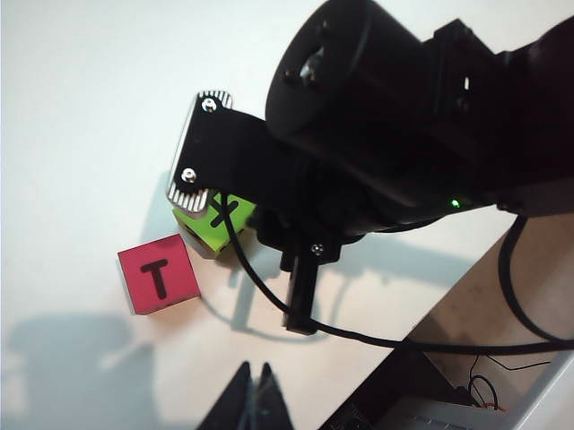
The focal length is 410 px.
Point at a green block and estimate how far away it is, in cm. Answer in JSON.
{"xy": [208, 228], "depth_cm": 34.3}
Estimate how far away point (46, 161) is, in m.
0.383
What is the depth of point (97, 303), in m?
0.360
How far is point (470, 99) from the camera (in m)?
0.146
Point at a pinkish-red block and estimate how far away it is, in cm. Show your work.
Location: (156, 268)
Opposite edges: (148, 242), (168, 306)
Size in the image = √((168 - 148)² + (306 - 242)²) = 67 px
True size ≈ 5.4 cm
Depth = focal length · true size / size in the image = 410 · 5.4 / 67 = 33.0 cm
